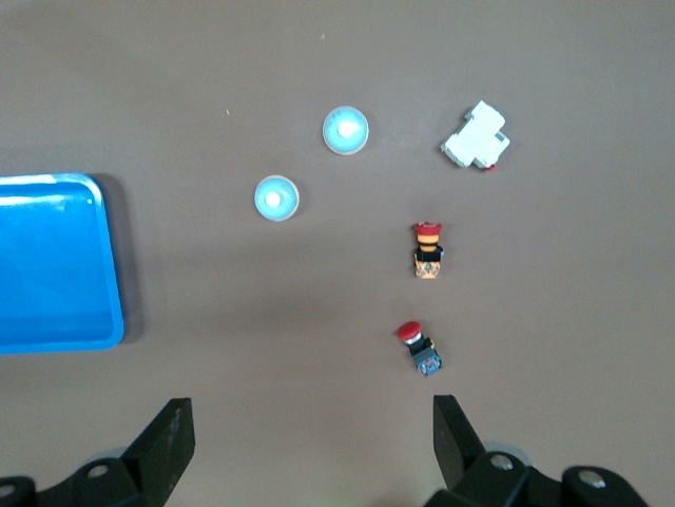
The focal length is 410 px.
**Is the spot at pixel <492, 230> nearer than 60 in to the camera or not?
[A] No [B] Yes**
B

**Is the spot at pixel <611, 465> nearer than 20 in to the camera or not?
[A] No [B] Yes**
A

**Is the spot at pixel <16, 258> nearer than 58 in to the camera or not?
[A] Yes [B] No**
A

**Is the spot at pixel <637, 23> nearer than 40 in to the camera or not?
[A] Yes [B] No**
A

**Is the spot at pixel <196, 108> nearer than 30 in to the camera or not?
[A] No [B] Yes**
B

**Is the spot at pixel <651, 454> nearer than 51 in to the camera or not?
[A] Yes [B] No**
A

